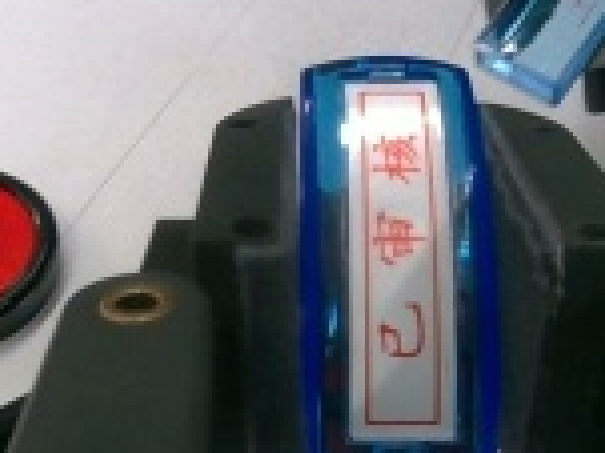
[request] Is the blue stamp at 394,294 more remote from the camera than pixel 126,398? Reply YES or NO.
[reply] YES.
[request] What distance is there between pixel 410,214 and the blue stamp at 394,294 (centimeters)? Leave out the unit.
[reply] 0.9
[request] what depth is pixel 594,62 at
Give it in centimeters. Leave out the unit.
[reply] 18.9
